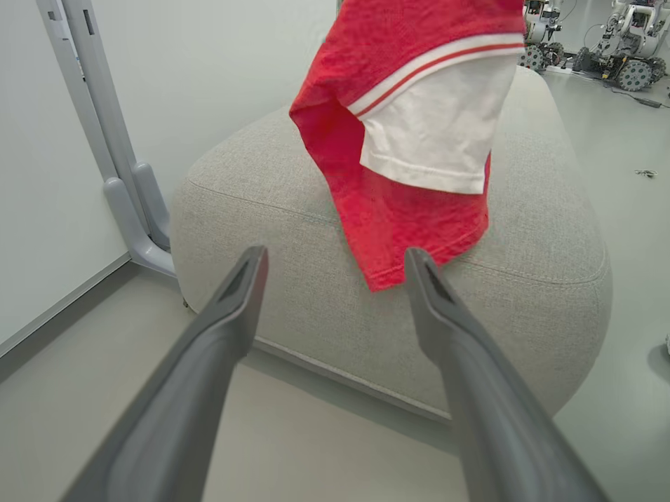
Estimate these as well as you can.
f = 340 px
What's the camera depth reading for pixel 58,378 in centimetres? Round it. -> 56
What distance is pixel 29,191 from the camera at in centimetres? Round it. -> 52
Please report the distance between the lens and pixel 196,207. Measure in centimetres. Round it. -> 46
